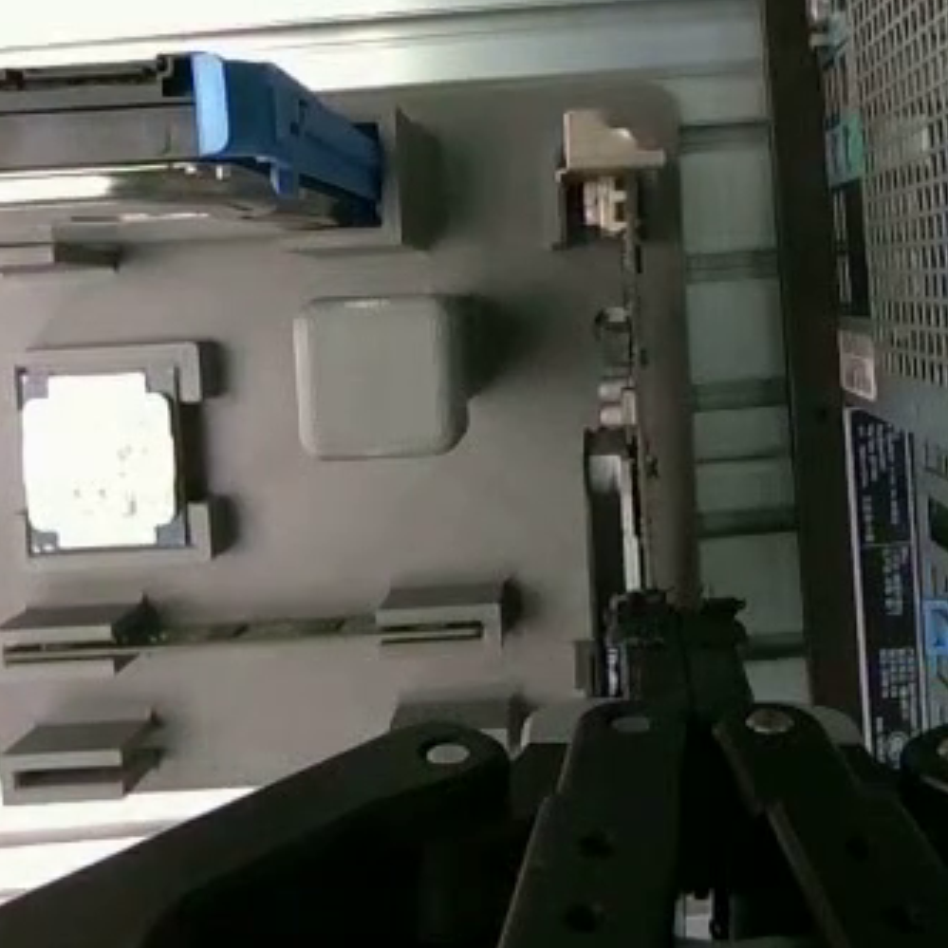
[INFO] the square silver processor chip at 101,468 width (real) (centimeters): 4
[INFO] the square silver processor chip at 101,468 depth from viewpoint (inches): 13
